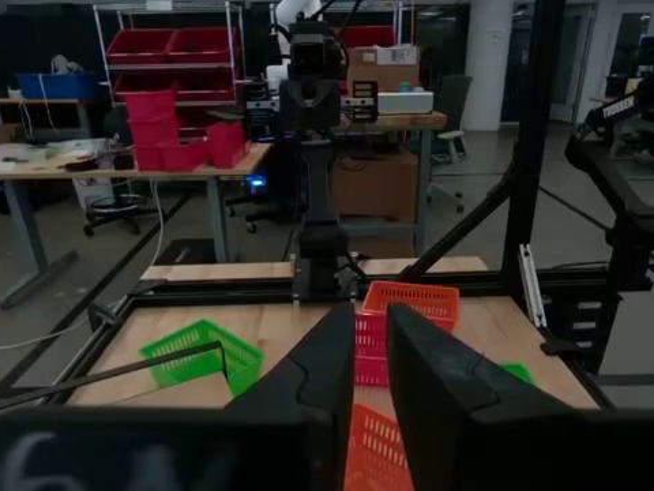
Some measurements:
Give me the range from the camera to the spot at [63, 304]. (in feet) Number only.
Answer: 8.6
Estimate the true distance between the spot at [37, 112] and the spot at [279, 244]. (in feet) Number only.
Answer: 8.7
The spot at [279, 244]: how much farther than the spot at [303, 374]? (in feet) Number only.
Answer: 10.6
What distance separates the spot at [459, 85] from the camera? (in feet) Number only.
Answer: 10.9
